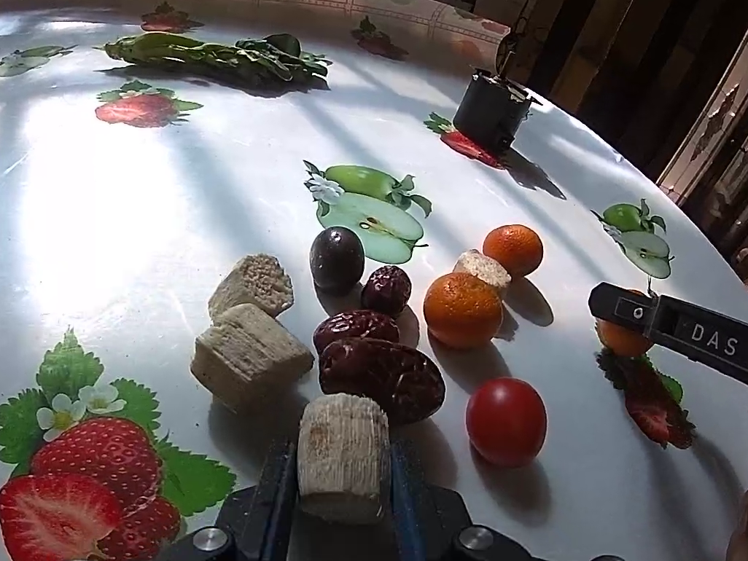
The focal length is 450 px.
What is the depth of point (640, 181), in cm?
36.0
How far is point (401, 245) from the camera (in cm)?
22.4
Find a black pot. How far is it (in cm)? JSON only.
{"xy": [492, 108], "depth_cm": 33.6}
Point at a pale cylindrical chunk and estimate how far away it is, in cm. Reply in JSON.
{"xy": [343, 450], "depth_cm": 10.8}
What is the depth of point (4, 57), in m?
0.280
